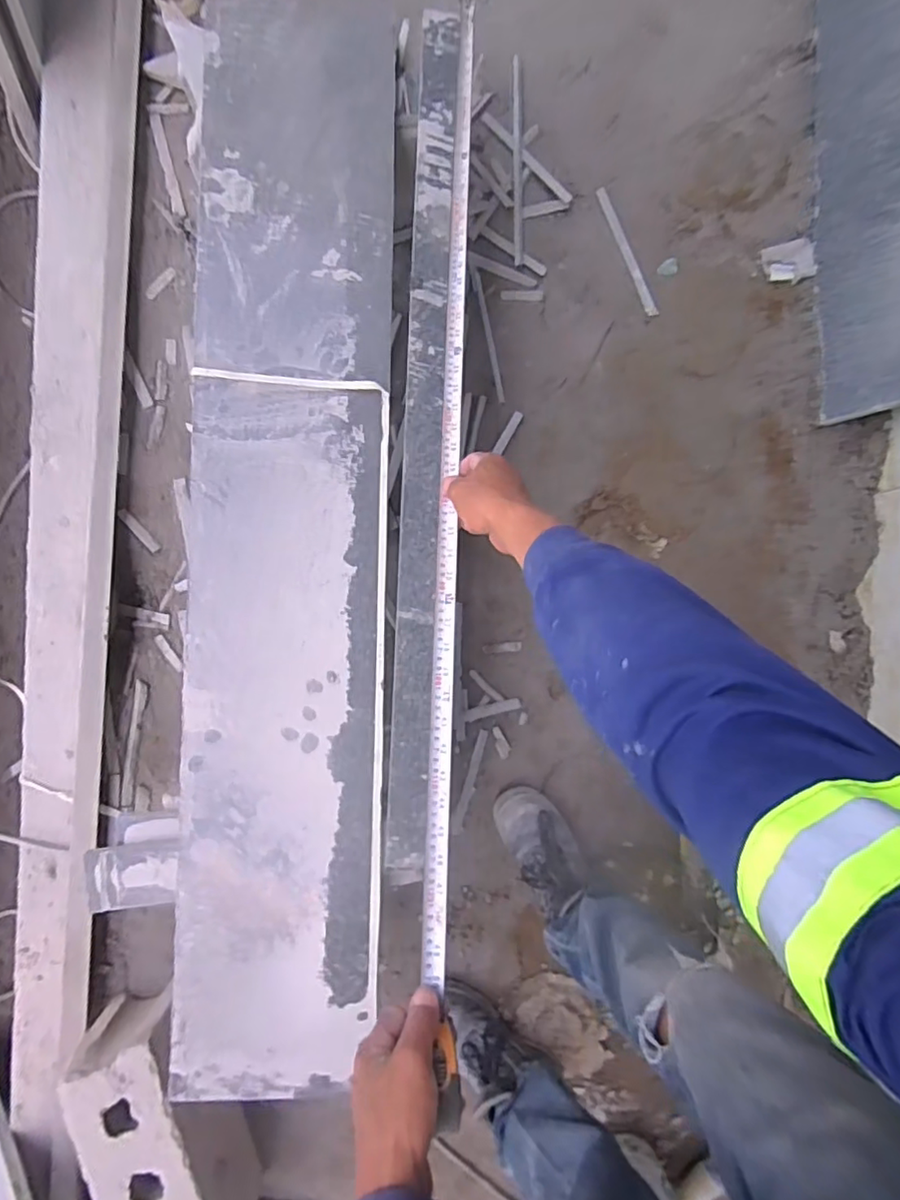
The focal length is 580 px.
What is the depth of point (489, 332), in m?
1.067
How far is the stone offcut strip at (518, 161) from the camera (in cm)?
107.9
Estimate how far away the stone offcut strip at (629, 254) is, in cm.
110.5
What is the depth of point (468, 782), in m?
1.048
